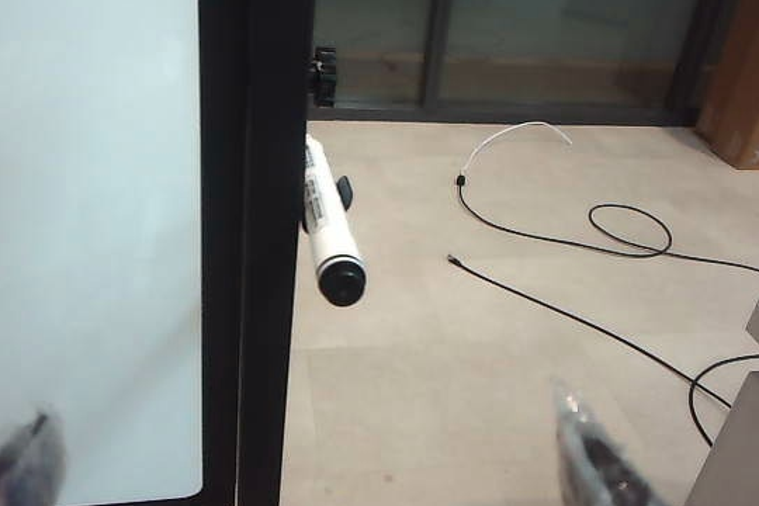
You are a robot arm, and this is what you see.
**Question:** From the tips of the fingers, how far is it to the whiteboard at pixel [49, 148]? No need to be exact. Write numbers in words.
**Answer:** seventeen centimetres

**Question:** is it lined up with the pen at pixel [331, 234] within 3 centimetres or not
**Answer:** no

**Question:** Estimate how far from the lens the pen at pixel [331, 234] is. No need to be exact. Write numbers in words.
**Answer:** twenty-one centimetres

